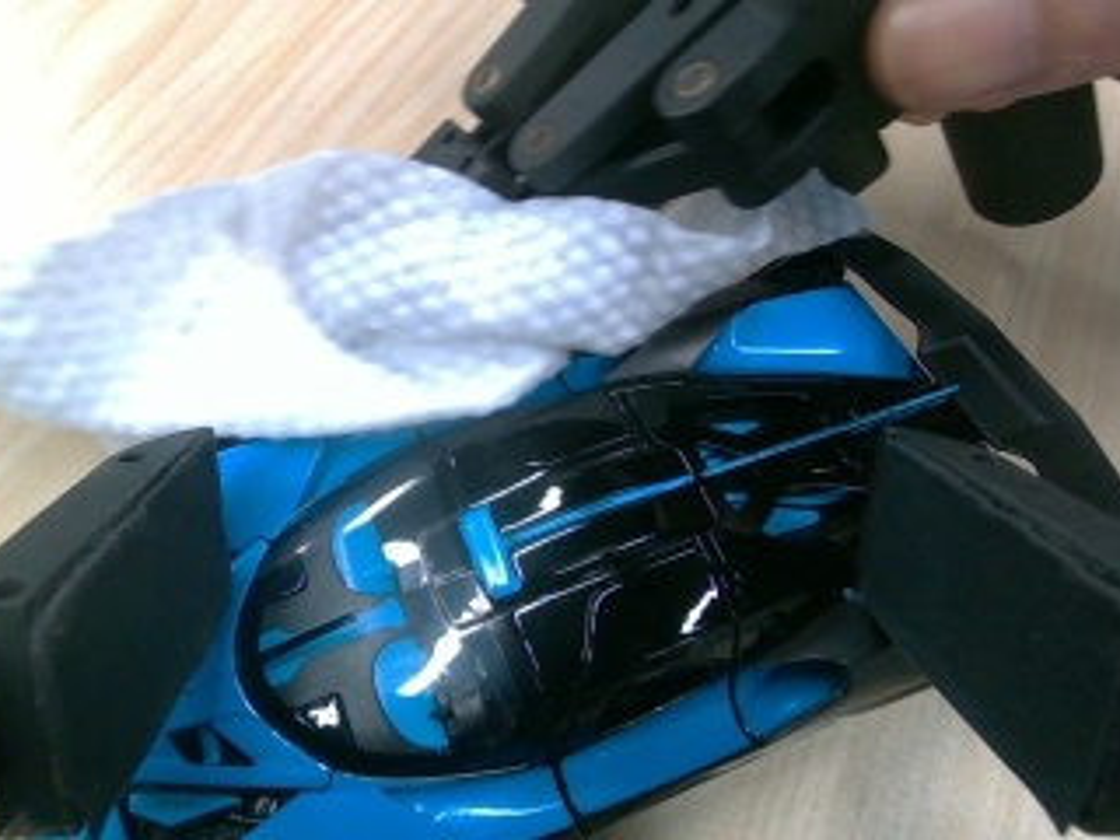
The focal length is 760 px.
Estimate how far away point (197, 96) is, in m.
0.180
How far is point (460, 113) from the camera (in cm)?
18.4
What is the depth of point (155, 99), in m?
0.179
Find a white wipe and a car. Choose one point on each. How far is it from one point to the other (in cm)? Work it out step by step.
White wipe: pixel (337, 295), depth ≈ 10.3 cm
Car: pixel (544, 617), depth ≈ 8.9 cm
Gap in the image plane ≈ 4.8 cm
Depth gap = 10.3 - 8.9 = 1.4 cm
Total distance = √(gap in the image plane² + depth gap²) = √(4.8² + 1.4²) = 5.0 cm
